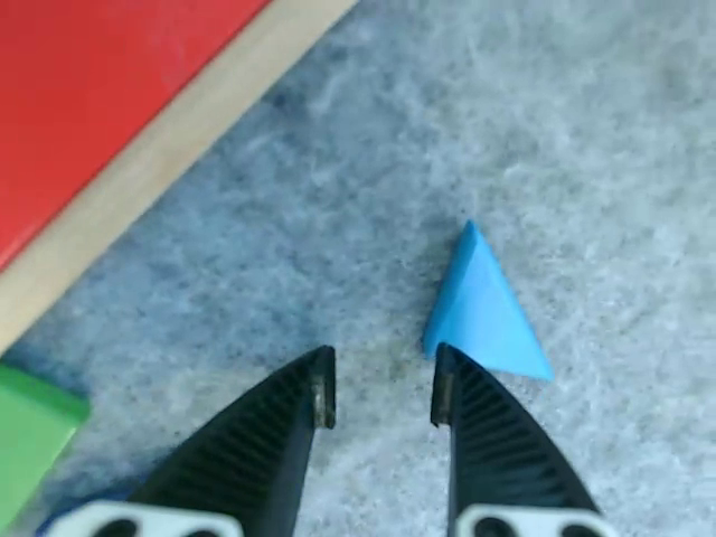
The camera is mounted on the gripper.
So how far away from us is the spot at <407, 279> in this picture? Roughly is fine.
~0.10 m
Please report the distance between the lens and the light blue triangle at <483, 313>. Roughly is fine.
~0.10 m
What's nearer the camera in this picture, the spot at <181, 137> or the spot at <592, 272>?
the spot at <181, 137>
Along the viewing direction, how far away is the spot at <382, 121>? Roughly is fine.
~0.09 m
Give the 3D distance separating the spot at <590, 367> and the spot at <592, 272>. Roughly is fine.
~0.02 m
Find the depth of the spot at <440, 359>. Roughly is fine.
~0.10 m
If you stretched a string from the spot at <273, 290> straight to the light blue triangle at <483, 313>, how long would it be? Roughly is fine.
~0.04 m
